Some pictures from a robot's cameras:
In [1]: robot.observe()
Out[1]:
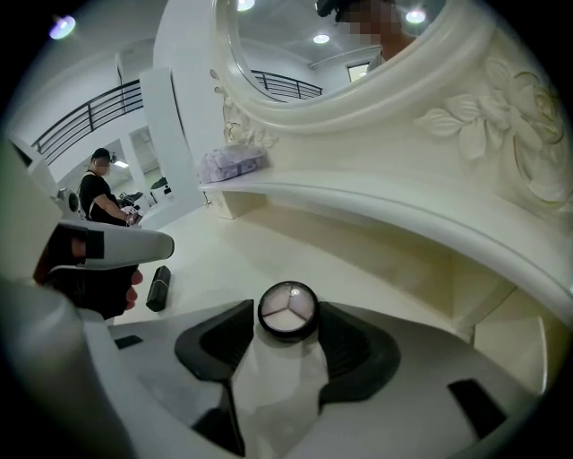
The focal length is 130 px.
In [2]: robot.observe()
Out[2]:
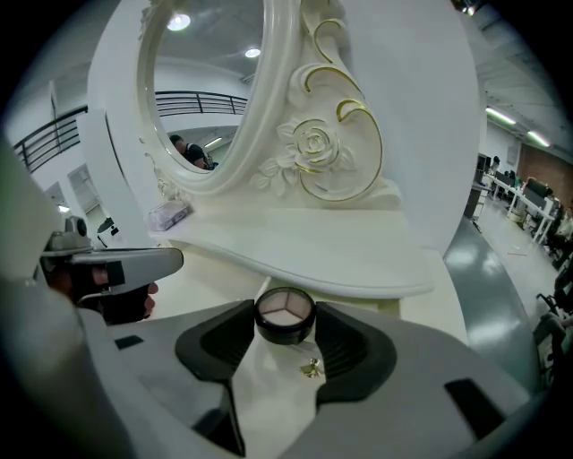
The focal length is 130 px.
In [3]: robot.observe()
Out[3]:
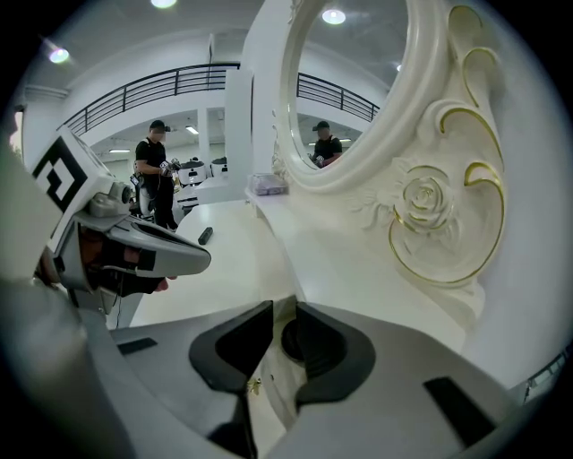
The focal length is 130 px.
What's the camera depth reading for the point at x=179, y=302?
186 mm, roughly.
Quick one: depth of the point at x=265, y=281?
Somewhere near 248 mm.
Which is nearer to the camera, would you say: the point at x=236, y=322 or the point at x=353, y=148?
The point at x=236, y=322, by the look of it.
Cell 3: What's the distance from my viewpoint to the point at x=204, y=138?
2273 mm from the camera.
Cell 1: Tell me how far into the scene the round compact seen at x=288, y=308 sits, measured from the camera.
It's about 94 mm away.
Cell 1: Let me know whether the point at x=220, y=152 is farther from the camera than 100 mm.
yes
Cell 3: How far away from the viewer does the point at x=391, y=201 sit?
The camera is 140 mm from the point at x=391, y=201.
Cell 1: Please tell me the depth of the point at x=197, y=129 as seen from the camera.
Roughly 515 mm.
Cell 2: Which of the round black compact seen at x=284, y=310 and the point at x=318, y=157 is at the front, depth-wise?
Pretty sure it's the round black compact seen at x=284, y=310.
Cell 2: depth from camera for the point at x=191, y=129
2674 mm, roughly.
